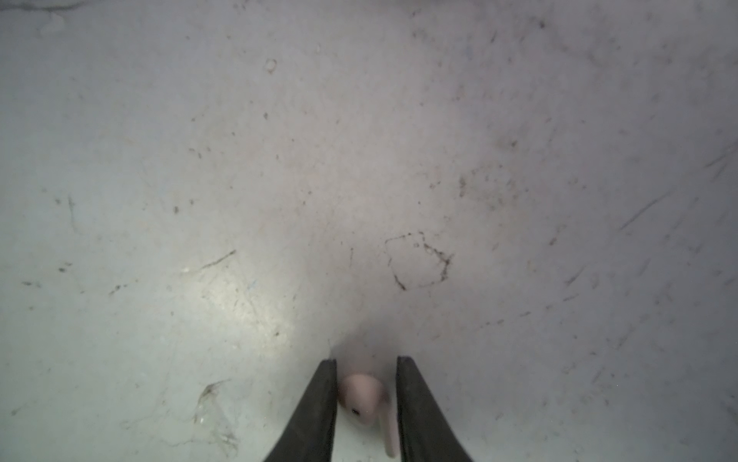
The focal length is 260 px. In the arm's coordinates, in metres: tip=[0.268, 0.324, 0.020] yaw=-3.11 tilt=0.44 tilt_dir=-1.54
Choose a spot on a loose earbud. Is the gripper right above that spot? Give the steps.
Loose earbud: at (359, 394)
Spot straight below the gripper: (366, 368)
Offset right in the picture ~ -0.002 m
Offset up in the picture ~ -0.007 m
Picture right, in the arm's axes = (cos(yaw), sin(yaw)) = (cos(-3.11), sin(-3.11)) = (-1.000, -0.032)
Picture up, in the arm's axes = (-sin(yaw), cos(yaw)) = (0.032, -1.000)
Move = offset right * picture right + offset up * picture up = -0.002 * (-1.000, -0.032) + (-0.007) * (0.032, -1.000) = (0.002, 0.007) m
New position = tip + move = (0.268, 0.324) + (0.002, 0.007) = (0.270, 0.331) m
Length of the move = sqrt(0.002**2 + 0.007**2) = 0.007 m
Lined up (within 0.02 m)? 0.007 < 0.02, so yes
